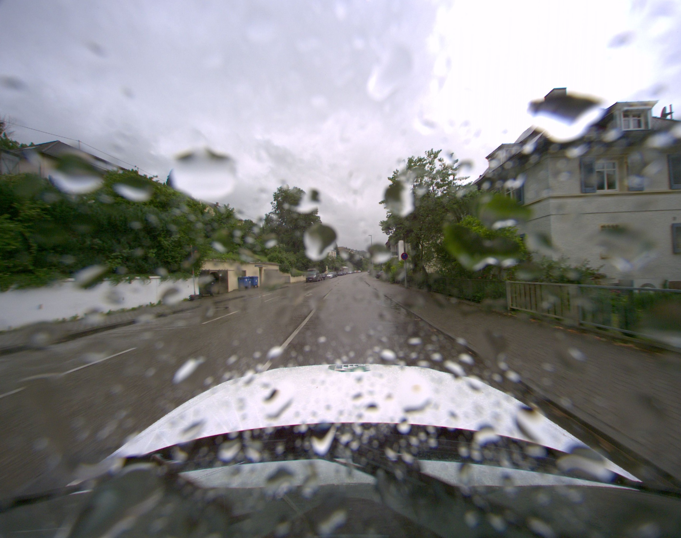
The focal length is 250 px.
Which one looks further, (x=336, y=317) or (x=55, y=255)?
(x=55, y=255)

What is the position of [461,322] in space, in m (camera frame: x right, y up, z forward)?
(3.16, -1.48, 6.94)

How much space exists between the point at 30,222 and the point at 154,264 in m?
5.55

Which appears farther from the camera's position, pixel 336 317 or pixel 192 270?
pixel 192 270

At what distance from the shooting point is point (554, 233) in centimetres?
1086

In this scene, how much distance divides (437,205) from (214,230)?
87.2 feet

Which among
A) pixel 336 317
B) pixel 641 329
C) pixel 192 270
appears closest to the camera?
pixel 641 329

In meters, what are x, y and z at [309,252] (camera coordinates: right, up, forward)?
(-8.63, 3.54, 61.02)

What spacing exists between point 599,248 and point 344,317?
11.3 metres

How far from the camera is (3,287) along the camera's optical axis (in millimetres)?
7873

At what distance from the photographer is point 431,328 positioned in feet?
22.4

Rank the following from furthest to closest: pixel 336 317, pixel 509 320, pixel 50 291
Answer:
pixel 50 291, pixel 336 317, pixel 509 320

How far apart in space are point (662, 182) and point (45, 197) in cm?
2466

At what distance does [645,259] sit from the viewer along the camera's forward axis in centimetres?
1079

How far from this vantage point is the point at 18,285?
8232 mm

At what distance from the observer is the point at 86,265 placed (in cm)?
1051

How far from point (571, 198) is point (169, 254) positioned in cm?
2068

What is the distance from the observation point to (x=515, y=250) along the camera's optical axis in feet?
30.6

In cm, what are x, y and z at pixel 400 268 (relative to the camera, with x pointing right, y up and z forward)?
(588, -15, 2741)

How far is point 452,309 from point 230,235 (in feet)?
94.7

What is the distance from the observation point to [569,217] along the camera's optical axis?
427 inches

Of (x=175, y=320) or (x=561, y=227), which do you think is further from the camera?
(x=175, y=320)

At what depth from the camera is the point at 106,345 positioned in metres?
10.9
